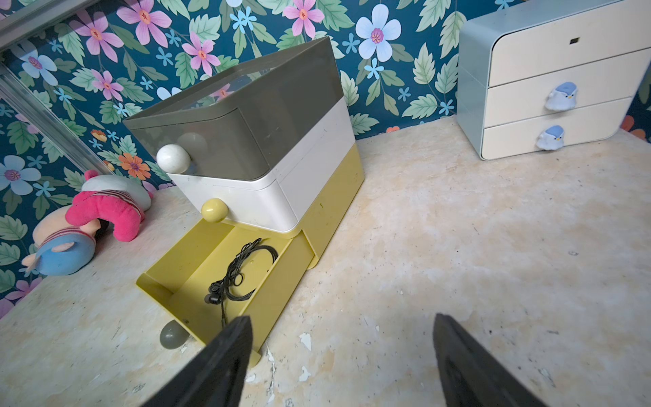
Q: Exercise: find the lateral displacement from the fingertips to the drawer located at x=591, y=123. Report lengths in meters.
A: 0.352 m to the right
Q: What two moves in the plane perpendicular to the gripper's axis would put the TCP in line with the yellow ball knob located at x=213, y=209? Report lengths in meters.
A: 0.149 m to the left; 0.045 m down
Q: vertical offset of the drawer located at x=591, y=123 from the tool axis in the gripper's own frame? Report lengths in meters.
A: 0.033 m up
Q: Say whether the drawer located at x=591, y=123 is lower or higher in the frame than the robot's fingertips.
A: higher
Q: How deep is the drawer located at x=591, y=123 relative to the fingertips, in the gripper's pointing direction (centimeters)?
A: 26.7 cm
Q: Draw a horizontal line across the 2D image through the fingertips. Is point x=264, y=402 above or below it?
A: below
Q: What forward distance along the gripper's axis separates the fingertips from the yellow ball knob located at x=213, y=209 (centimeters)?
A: 17.5 cm
